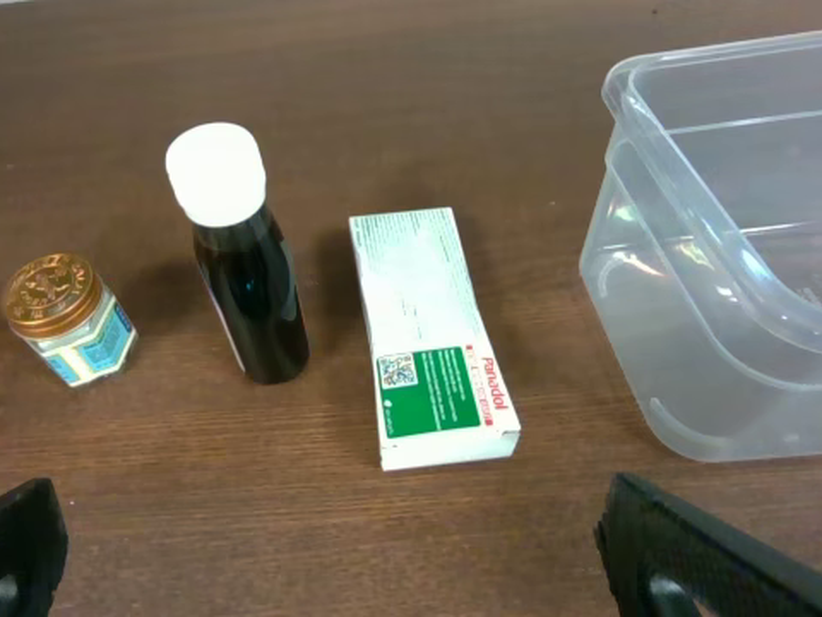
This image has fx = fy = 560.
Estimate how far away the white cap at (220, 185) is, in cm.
19.0
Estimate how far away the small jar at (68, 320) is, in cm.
24.1
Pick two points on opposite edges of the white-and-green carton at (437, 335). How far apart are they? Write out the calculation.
Real size ~ 4.5 cm
Opposite edges: (371, 344), (483, 329)
Apparent size = sqrt((483 - 371)**2 + (344 - 329)**2) = 113 px
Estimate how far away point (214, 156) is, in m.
0.175
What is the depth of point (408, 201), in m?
0.316
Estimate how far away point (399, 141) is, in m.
0.351
